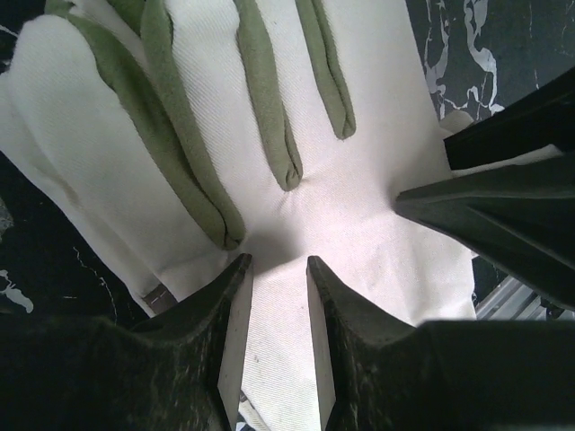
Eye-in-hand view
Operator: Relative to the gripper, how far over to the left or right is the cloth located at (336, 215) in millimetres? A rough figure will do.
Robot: Something like 25 mm to the right.
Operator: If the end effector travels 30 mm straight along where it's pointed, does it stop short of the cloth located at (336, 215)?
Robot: no
